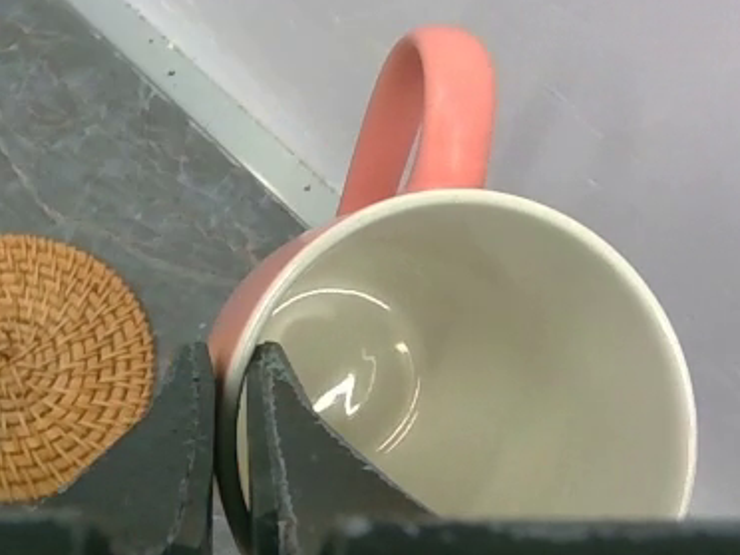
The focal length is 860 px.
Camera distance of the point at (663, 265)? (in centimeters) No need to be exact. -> ~30 cm
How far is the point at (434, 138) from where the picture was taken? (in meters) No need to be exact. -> ~0.15 m
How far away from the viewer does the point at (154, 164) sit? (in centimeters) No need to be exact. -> ~34 cm
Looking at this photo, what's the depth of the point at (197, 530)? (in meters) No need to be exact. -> ~0.07 m
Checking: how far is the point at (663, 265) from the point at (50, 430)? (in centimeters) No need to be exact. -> ~21 cm
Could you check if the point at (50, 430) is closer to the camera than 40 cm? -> yes
